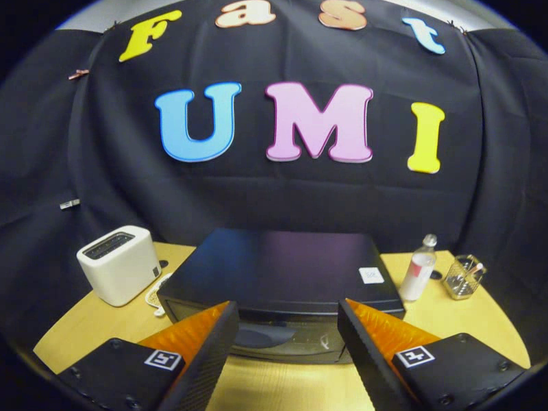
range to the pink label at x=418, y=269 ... 391 mm
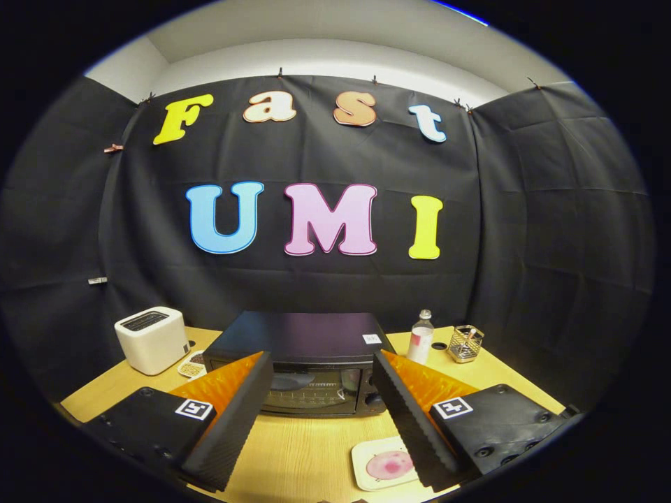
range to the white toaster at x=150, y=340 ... 379 mm
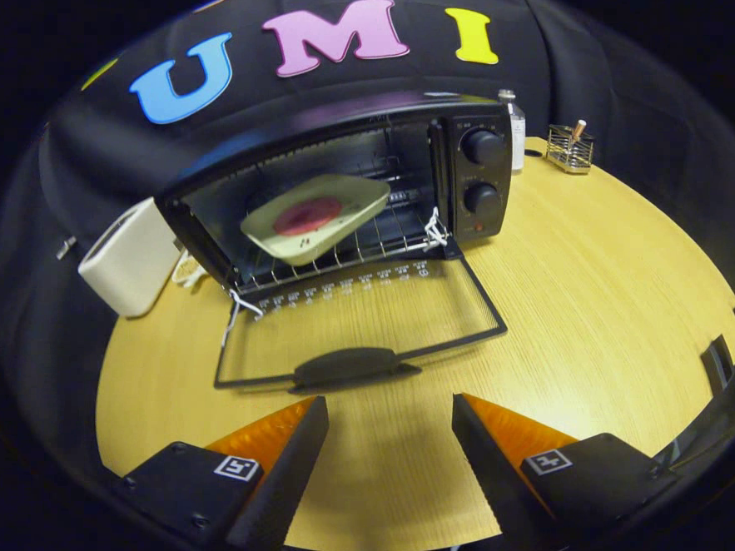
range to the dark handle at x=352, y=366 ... 206 mm
